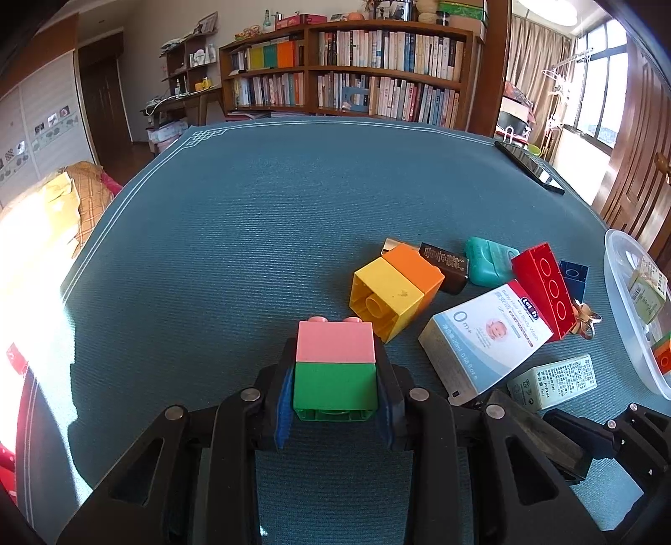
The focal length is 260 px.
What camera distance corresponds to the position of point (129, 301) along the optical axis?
0.142 meters

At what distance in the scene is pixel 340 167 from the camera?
10.23 inches

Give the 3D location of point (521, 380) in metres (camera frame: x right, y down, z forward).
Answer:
(0.102, 0.054, 0.103)

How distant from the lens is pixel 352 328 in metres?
0.103

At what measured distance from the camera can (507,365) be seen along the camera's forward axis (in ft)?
0.321

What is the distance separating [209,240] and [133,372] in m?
0.113

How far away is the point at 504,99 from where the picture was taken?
267.3 cm

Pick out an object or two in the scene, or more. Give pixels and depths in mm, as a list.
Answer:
- green block [334, 386]: 86 mm
- pink block [334, 341]: 99 mm
- bench [260, 235]: 185 mm

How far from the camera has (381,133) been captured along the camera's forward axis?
350mm

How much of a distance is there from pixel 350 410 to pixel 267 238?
136mm

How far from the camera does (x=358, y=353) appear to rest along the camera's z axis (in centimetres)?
9.5

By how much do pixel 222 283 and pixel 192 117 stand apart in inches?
109.52

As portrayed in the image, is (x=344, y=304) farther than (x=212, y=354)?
Yes

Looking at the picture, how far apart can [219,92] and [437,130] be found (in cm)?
177.7

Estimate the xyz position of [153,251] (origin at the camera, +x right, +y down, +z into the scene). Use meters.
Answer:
(-0.146, -0.024, 0.175)

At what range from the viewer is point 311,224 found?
0.634 ft

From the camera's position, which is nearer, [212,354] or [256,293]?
[212,354]

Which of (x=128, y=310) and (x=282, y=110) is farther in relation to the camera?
(x=282, y=110)
